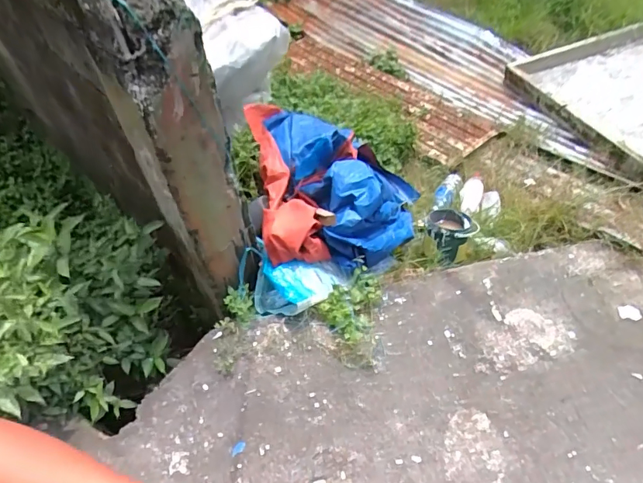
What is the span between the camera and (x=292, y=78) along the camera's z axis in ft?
9.028

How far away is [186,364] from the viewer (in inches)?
58.87

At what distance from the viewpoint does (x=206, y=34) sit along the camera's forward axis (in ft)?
6.864

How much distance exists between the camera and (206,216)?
1423 millimetres

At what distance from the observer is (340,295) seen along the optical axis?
60.51 inches

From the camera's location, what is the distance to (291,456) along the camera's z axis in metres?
1.306

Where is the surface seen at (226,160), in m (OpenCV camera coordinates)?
(-0.275, -0.235, 1.339)

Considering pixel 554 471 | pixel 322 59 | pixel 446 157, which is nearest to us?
pixel 554 471

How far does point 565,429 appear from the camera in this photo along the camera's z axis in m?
1.306

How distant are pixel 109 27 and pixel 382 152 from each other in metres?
1.383

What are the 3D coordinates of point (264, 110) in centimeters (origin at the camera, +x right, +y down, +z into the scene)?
(-28.4, -65.3, 231.2)

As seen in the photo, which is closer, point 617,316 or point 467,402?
point 467,402

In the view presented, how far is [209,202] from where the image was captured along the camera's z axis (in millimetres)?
1370

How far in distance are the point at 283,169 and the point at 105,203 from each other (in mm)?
1221

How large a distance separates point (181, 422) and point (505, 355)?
104.1cm

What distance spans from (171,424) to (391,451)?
670mm

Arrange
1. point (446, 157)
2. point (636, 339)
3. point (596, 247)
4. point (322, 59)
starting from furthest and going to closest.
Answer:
point (322, 59), point (446, 157), point (596, 247), point (636, 339)

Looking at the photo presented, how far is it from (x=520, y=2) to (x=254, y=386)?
7.767ft

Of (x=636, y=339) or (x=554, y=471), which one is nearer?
(x=554, y=471)

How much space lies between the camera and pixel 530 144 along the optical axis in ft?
7.003

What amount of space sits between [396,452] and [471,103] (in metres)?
1.775

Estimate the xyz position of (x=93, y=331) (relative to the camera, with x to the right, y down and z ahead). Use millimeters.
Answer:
(-801, 318, 1611)

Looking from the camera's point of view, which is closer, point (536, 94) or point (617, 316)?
point (617, 316)
